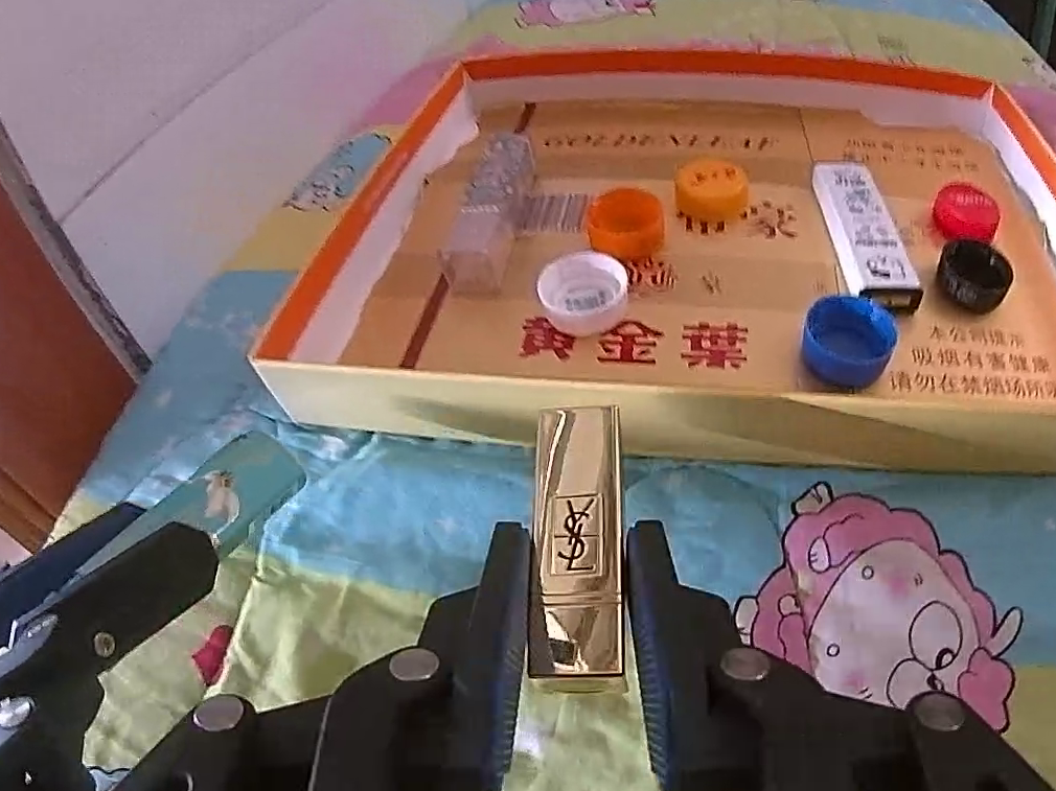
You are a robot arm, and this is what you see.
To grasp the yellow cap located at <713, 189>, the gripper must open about 1 inch.
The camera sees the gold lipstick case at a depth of 5 inches.
